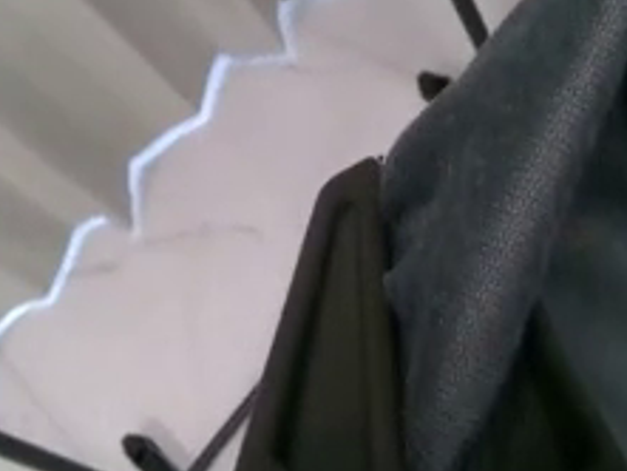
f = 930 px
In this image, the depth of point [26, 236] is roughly 1.56 m.
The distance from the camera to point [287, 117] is 1.56 m.
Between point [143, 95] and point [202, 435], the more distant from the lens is point [143, 95].
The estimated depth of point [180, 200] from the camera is 1.59 m.
